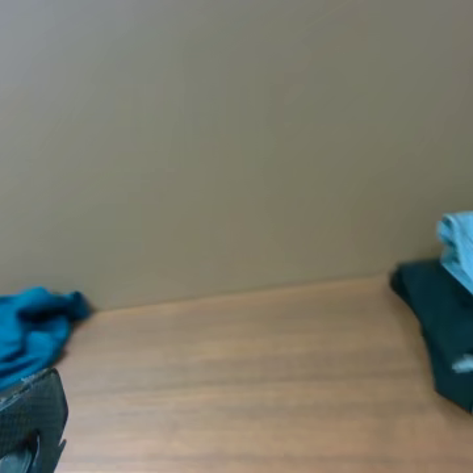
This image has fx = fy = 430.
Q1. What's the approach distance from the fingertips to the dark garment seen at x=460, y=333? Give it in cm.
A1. approximately 24.8 cm

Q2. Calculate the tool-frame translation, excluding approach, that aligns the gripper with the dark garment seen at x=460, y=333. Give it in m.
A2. 0.165 m to the right, 0.172 m down

